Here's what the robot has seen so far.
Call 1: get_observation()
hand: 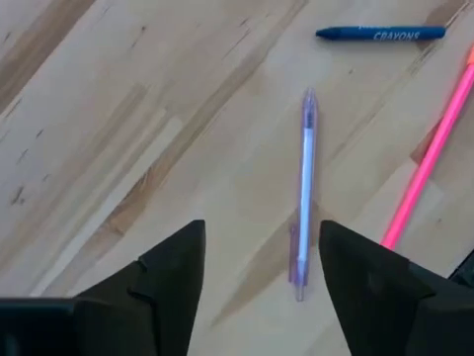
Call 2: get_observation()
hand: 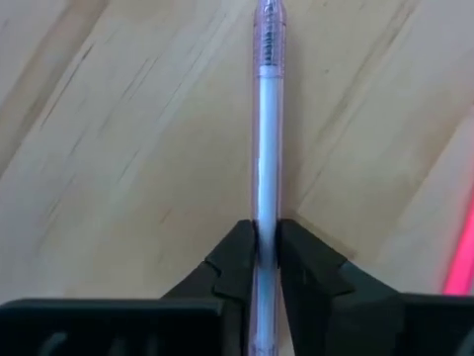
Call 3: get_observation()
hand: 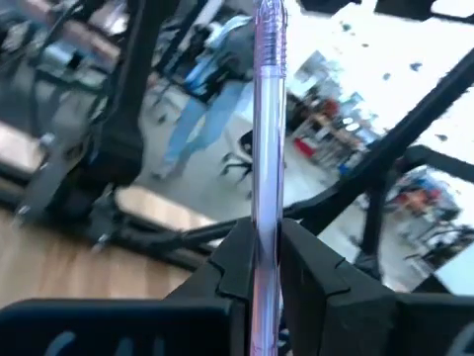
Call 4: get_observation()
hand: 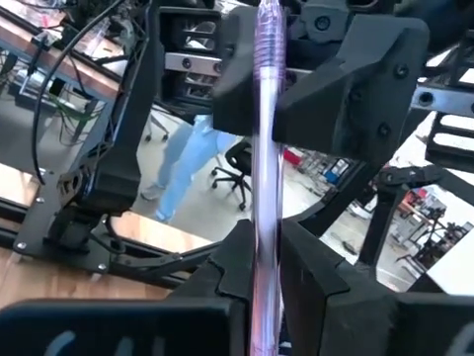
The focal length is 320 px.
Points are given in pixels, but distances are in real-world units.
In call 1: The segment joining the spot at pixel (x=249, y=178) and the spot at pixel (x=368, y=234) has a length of 3.9 inches.
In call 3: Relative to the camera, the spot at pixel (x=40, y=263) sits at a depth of 15.3 inches.
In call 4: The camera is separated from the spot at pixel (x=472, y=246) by 123.4 inches.
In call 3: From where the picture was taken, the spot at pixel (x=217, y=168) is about 135.9 inches away.
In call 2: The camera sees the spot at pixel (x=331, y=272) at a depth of 2.7 inches.
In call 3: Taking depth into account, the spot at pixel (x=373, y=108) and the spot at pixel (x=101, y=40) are 150.1 inches apart.
